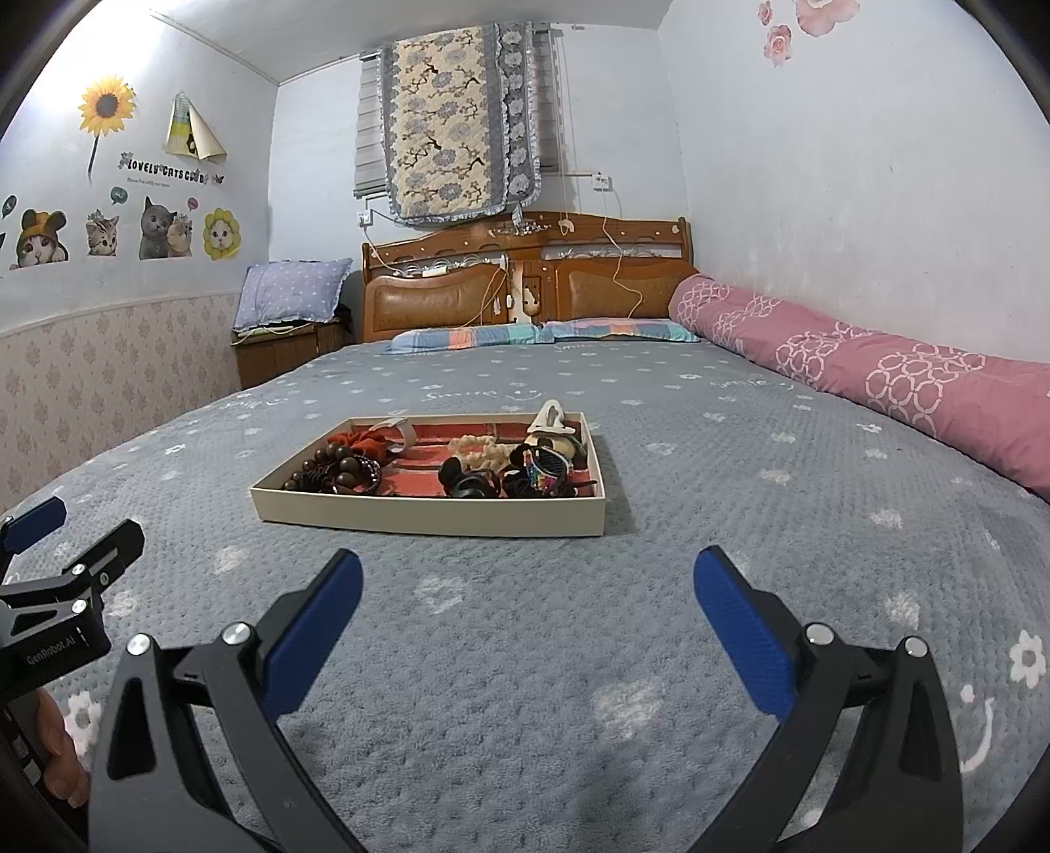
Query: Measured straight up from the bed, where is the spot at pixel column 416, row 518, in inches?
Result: roughly 0.6 in
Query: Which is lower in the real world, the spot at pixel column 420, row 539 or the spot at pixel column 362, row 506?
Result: the spot at pixel column 420, row 539
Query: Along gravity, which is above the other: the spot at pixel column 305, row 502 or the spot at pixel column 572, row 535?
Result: the spot at pixel column 305, row 502
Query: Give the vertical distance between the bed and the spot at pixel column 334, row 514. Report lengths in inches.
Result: roughly 0.6 in
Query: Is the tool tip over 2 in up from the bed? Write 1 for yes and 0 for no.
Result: 1
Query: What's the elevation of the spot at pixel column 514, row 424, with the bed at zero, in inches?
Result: roughly 0.7 in
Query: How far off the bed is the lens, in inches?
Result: roughly 7.0 in
